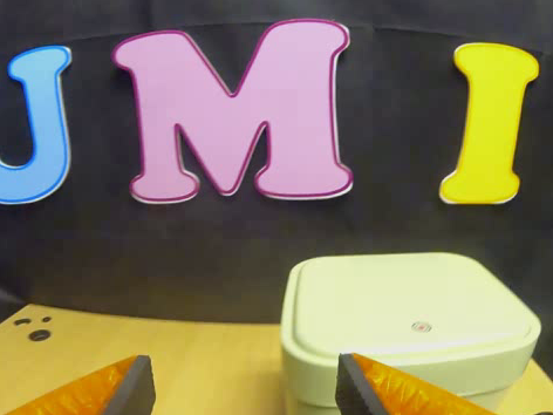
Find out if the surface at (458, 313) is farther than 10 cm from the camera Yes.
